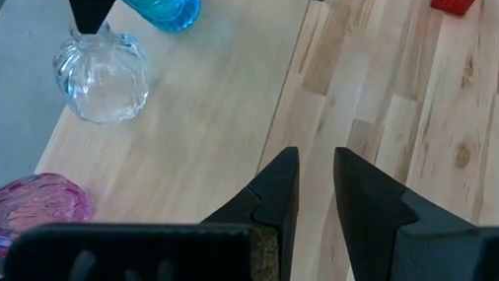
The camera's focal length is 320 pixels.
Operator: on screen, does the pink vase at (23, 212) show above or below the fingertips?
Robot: The pink vase at (23, 212) appears below the fingertips in the image.
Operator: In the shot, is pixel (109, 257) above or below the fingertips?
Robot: In the shot, pixel (109, 257) is below the fingertips.
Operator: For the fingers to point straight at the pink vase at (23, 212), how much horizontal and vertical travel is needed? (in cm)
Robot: 20.0 centimeters to the left and 9.1 centimeters down.
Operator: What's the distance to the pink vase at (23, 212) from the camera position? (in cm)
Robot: The camera is 22.3 centimeters from the pink vase at (23, 212).
